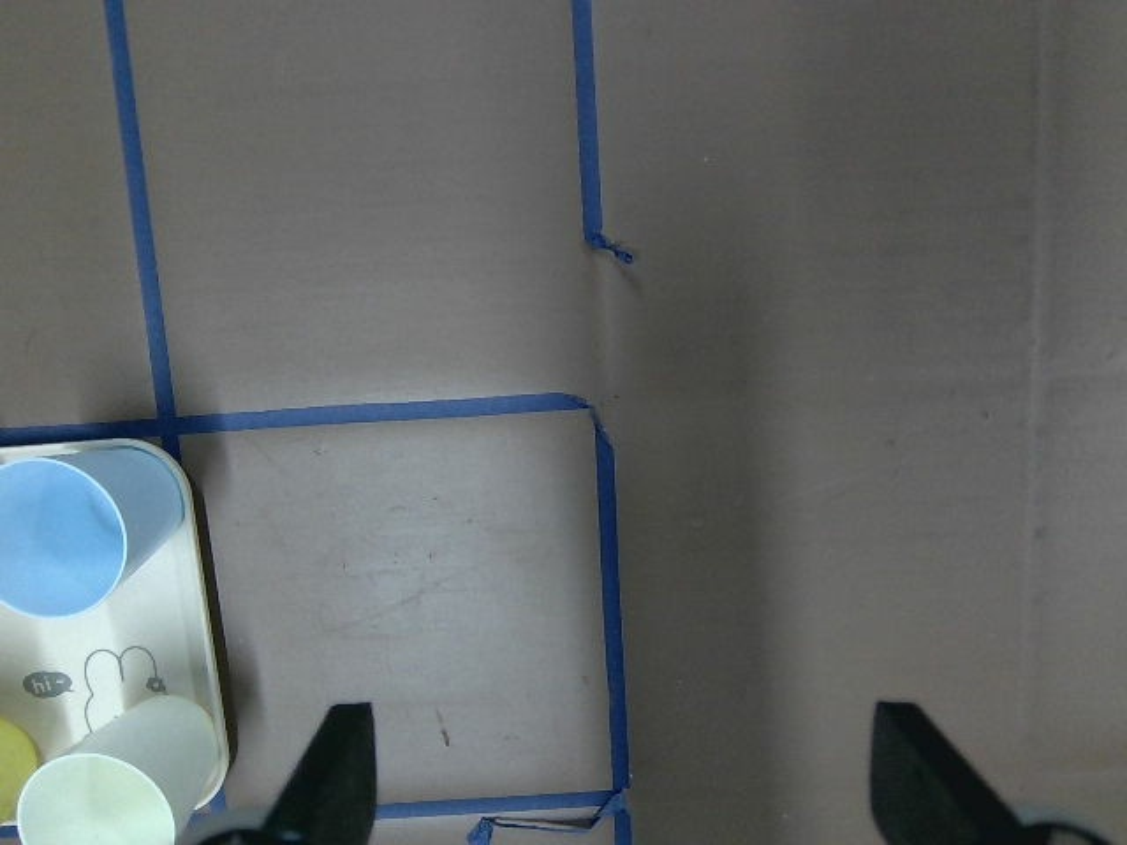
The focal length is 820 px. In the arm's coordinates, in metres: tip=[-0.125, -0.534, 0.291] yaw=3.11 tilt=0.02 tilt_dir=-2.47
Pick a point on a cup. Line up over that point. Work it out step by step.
Cup: at (88, 514)
Spot straight below the gripper: (587, 474)
Error right in the picture ≈ -0.277 m
Error up in the picture ≈ -0.016 m
Picture right, in the arm's axes = (cos(yaw), sin(yaw)) = (cos(3.11), sin(3.11)) = (-1.000, 0.032)
Picture up, in the arm's axes = (-sin(yaw), cos(yaw)) = (-0.032, -1.000)
Move = error right × picture right + error up × picture up = -0.277 × (-1.000, 0.032) + (-0.016) × (-0.032, -1.000) = (0.278, 0.007) m
Target = tip + move = (-0.125, -0.534) + (0.278, 0.007) = (0.153, -0.527) m
Length of the move = √(0.278² + 0.007²) = 0.278 m
Lined up already (within 0.02 m)? 0.278 ≥ 0.02, so no
